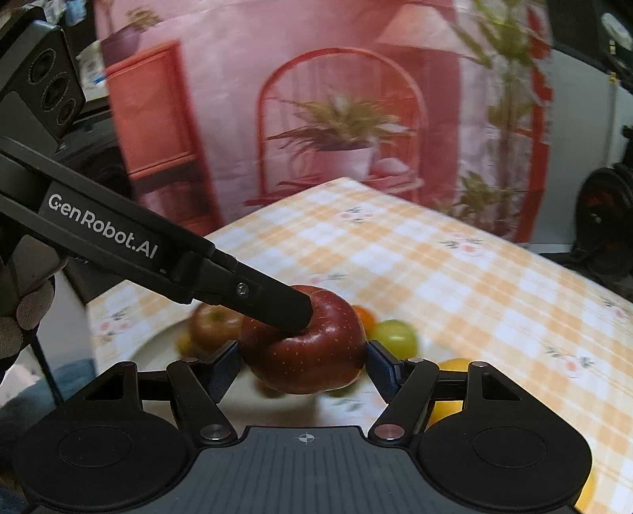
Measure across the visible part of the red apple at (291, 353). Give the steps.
Actual size ≈ 5.4 cm
Endpoints: (256, 376), (355, 313)
Size in pixels = √((355 - 256)² + (376 - 313)²) = 117 px
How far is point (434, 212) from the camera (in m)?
0.488
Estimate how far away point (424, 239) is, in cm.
41.4
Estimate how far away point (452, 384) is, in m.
0.083
